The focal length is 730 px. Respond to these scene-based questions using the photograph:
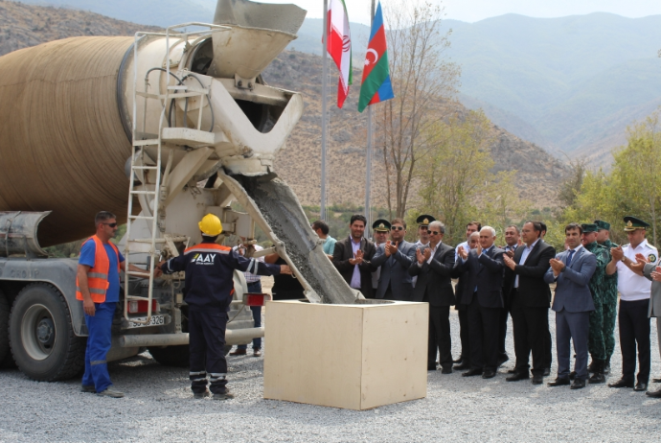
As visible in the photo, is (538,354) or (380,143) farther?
(380,143)

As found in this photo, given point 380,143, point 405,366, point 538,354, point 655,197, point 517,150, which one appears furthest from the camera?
point 517,150

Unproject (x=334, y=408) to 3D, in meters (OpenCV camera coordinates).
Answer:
(0.04, 1.71, 6.67)

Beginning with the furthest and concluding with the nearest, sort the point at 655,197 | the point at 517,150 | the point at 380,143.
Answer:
the point at 517,150
the point at 380,143
the point at 655,197

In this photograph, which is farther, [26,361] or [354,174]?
[354,174]

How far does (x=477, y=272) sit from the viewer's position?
8.91 metres

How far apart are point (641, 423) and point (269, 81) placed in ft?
197

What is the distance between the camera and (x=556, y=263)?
25.7 feet

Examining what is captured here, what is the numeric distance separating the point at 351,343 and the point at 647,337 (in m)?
3.51

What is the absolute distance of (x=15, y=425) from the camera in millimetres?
5953

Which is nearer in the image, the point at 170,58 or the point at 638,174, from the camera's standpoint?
the point at 170,58

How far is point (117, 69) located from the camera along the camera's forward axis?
322 inches

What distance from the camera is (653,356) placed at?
10602 mm

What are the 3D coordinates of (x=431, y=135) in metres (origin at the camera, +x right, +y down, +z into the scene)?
(3.47, -2.95, 24.94)

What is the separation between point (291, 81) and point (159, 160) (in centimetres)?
5896

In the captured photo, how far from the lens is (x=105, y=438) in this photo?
18.2 feet

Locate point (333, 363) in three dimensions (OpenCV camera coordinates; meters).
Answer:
(0.03, 1.31, 6.68)

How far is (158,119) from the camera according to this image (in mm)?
7969

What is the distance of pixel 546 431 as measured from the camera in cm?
600

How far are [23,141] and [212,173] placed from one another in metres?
2.35

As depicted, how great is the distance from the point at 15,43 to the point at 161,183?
44.5 m

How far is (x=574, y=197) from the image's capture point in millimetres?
34688

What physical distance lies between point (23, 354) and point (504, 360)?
238 inches
